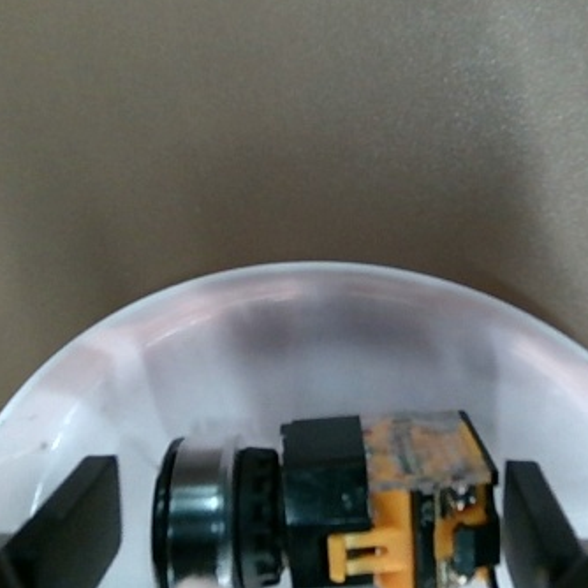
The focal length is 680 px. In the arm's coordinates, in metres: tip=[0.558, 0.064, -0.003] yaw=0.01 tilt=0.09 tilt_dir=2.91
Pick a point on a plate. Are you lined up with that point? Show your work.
Plate: pixel (247, 351)
Where the gripper would land: (318, 479)
Error right in the picture ≈ -0.017 m
Error up in the picture ≈ 0.032 m
Picture right, in the arm's axes = (cos(yaw), sin(yaw)) = (cos(0.01), sin(0.01)) = (1.000, 0.010)
Picture up, in the arm's axes = (-sin(yaw), cos(yaw)) = (-0.010, 1.000)
Move = error right × picture right + error up × picture up = -0.017 × (1.000, 0.010) + 0.032 × (-0.010, 1.000) = (-0.017, 0.032) m
Target = tip + move = (0.558, 0.064) + (-0.017, 0.032) = (0.541, 0.096) m
Length of the move = √((-0.017)² + 0.032²) = 0.036 m
Lined up (within 0.02 m)? 0.036 ≥ 0.02, so no
